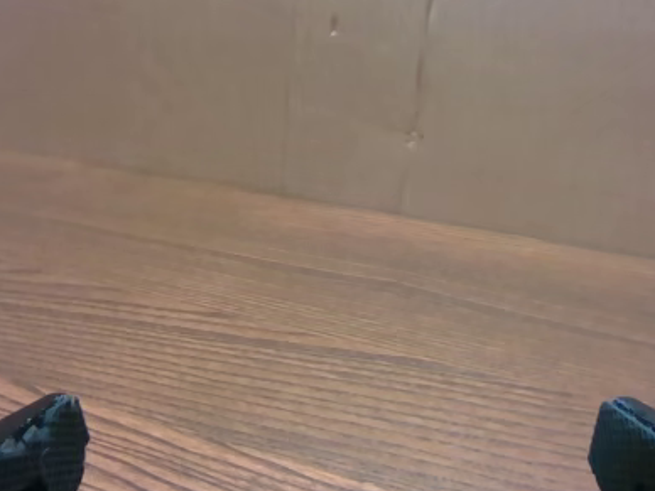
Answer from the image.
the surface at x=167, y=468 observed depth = 31.4cm
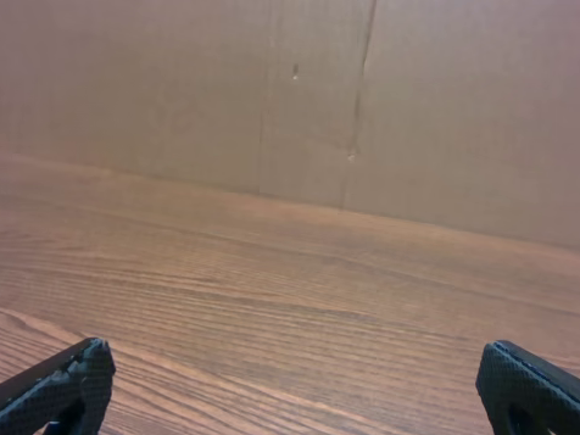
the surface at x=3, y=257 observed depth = 46.2cm
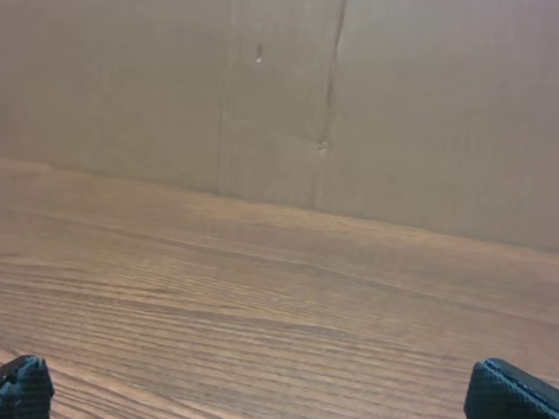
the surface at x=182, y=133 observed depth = 66.1cm
